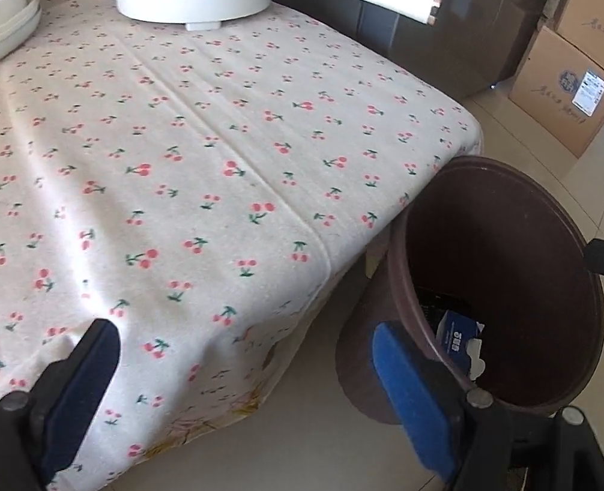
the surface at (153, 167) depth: 23.7 centimetres
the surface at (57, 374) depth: 7.2 centimetres
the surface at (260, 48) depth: 36.3 centimetres
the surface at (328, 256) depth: 22.4 centimetres
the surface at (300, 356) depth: 50.6 centimetres
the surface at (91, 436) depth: 17.5 centimetres
